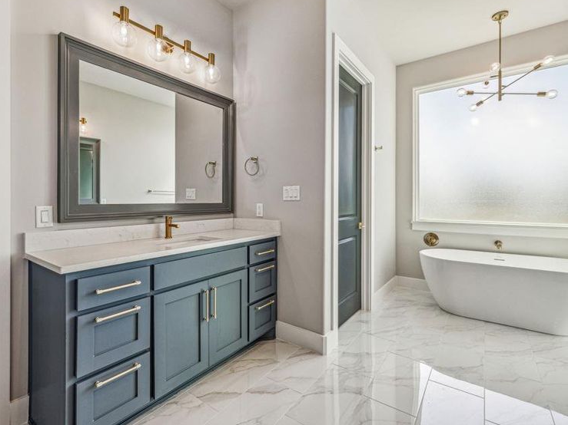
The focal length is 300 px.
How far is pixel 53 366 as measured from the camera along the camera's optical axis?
1290mm

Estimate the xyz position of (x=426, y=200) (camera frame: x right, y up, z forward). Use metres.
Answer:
(1.80, 0.15, 3.74)

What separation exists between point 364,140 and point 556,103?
2027 mm

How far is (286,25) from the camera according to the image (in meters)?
2.35

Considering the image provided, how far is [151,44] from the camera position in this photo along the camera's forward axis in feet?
6.58

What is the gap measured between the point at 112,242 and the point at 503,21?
395cm

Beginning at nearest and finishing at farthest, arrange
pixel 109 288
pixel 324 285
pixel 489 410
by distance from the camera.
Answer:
1. pixel 109 288
2. pixel 489 410
3. pixel 324 285

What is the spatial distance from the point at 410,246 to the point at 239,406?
9.60ft

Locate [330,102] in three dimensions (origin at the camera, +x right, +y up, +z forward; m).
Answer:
(0.35, 0.83, 2.22)

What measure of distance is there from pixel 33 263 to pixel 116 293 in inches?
19.3

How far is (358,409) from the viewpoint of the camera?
1.62 meters

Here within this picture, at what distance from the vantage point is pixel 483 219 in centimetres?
344

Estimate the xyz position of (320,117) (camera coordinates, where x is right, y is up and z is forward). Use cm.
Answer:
(27, 71, 219)

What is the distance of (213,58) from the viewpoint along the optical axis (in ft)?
7.70

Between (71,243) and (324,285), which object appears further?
(324,285)

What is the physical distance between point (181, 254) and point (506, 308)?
2.81 meters

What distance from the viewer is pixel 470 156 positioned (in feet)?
11.5

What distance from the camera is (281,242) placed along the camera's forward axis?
2.42 m

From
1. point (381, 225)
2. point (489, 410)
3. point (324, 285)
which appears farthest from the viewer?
point (381, 225)

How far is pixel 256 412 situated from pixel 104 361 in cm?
81

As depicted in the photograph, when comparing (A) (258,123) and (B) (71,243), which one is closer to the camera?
(B) (71,243)

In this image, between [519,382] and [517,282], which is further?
[517,282]

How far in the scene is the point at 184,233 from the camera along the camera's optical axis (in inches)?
89.5
